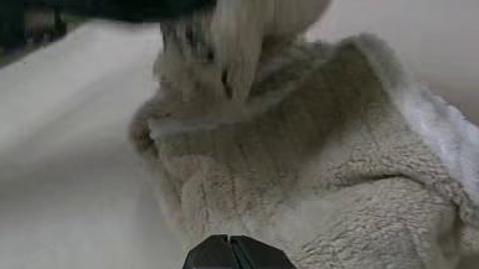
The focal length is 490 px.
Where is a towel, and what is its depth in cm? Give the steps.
Location: (310, 148)
Edge pixels: (144, 162), (401, 63)
Apparent size = √((401 − 144)² + (162 − 63)²) = 275 px
Physical size ≈ 11.6 cm
Distance = focal length × physical size / apparent size = 490 × 11.6 / 275 = 20.7 cm
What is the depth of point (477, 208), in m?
0.144
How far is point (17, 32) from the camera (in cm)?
18.1
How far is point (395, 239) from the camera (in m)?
0.145
